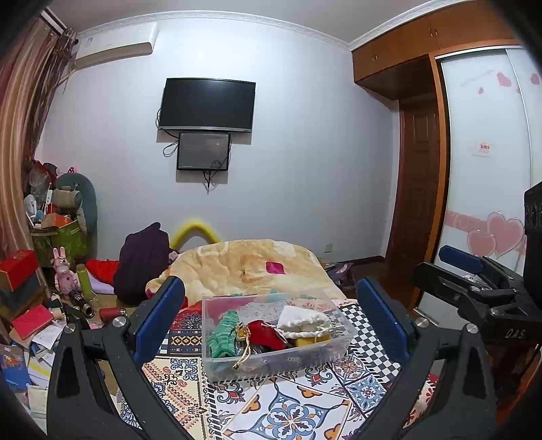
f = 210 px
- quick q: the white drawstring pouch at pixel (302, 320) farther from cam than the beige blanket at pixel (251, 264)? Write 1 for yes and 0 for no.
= 0
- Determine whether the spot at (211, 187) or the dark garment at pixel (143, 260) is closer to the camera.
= dark garment at pixel (143, 260)
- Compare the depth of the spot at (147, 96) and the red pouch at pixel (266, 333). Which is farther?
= spot at (147, 96)
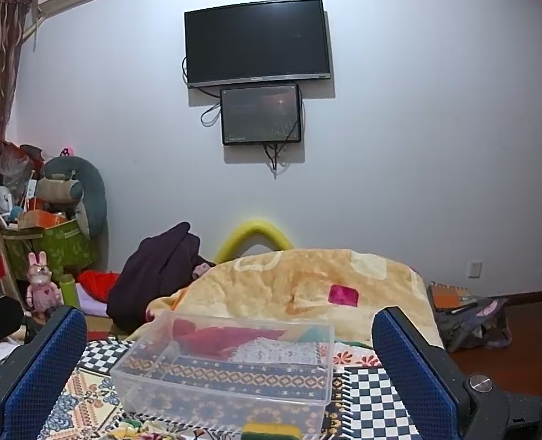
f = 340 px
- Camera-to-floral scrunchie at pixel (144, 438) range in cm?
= 26.9
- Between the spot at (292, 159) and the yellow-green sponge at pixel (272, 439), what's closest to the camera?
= yellow-green sponge at pixel (272, 439)
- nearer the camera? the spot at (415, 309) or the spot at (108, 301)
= spot at (415, 309)
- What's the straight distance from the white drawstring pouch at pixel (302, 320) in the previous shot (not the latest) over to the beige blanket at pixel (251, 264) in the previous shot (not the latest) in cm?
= 60.2
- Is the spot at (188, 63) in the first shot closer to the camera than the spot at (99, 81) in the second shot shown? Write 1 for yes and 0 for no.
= 1
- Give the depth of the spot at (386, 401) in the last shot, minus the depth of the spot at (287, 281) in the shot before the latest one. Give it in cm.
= -42.5
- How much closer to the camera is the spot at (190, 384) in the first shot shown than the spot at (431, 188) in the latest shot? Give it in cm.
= 142.3
